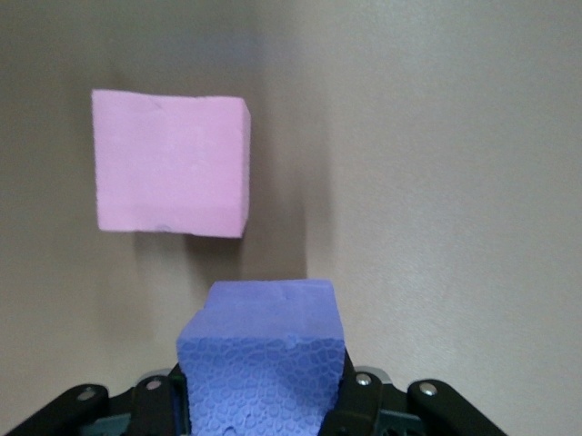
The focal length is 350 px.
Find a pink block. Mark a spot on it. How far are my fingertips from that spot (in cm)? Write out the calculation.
Where the fingertips would meet: at (269, 347), depth ≈ 16.4 cm
Pink block: at (173, 153), depth ≈ 14.7 cm
Ahead = object depth − fingertip depth = 14.7 − 16.4 = -1.7 cm
Right of the fingertips ≈ -3.9 cm
Down from the fingertips ≈ -8.7 cm
Distance = √(ahead² + right² + down²) = √((-1.7)² + (-3.9)² + (-8.7)²) = 9.7 cm
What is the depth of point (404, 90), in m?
0.194
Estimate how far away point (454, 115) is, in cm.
19.5
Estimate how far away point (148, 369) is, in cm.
23.5
